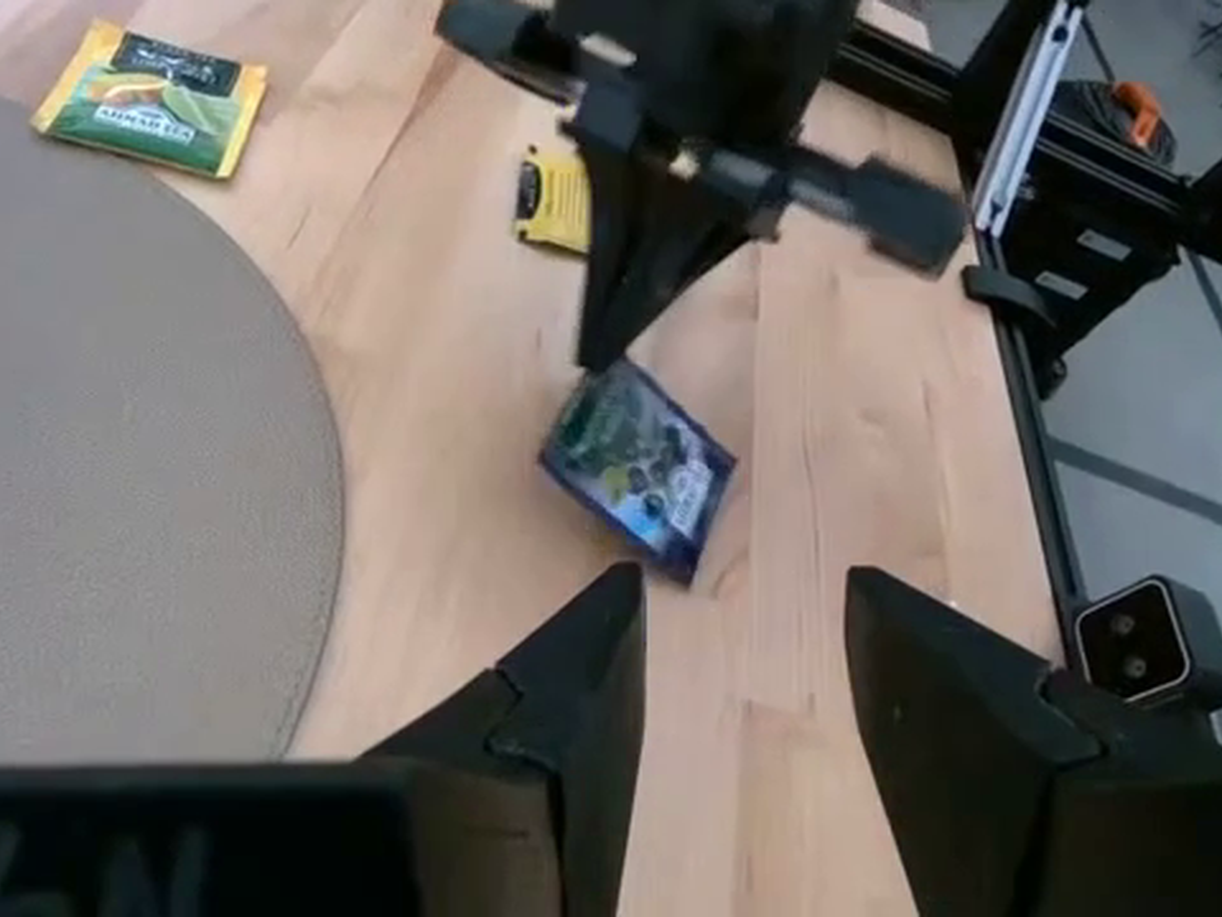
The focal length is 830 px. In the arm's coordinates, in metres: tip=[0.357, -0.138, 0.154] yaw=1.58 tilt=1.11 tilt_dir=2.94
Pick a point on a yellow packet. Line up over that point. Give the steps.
Yellow packet: at (148, 100)
Where the gripper would land: (480, 894)
Offset right in the picture: about -0.182 m
Offset up in the picture: about 0.265 m
Picture right, in the arm's axes = (cos(yaw), sin(yaw)) = (cos(1.58), sin(1.58)) = (-0.009, 1.000)
Picture up, in the arm's axes = (-sin(yaw), cos(yaw)) = (-1.000, -0.009)
Move = offset right * picture right + offset up * picture up = -0.182 * (-0.009, 1.000) + 0.265 * (-1.000, -0.009) = (-0.263, -0.184) m
Target = tip + move = (0.357, -0.138) + (-0.263, -0.184) = (0.094, -0.322) m
Distance to move = sqrt((-0.263)^2 + (-0.184)^2) = 0.321 m
Lined up before the move (within 0.02 m)? 0.321 >= 0.02, so no
